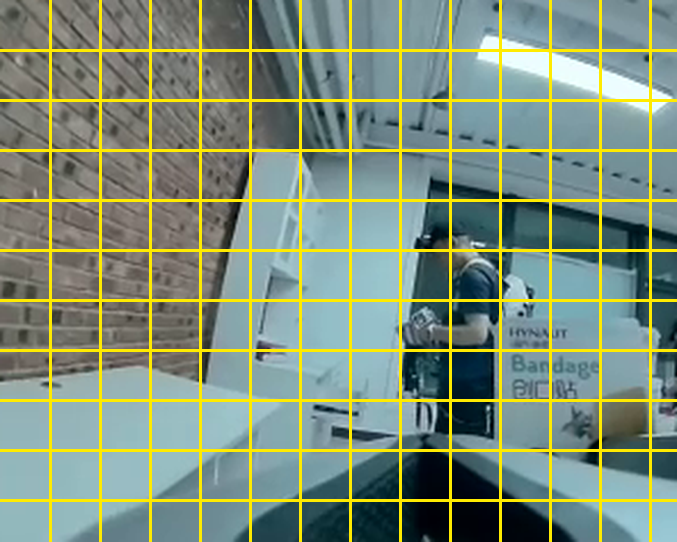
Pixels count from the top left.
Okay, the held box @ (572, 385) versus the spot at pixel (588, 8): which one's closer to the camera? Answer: It looks like the held box @ (572, 385) is nearer.
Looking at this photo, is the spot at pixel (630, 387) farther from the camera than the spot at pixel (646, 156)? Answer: No
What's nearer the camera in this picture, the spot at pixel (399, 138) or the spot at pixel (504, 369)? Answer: The spot at pixel (504, 369) is closer to the camera.
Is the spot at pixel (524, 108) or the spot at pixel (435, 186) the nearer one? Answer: Closer: the spot at pixel (524, 108)
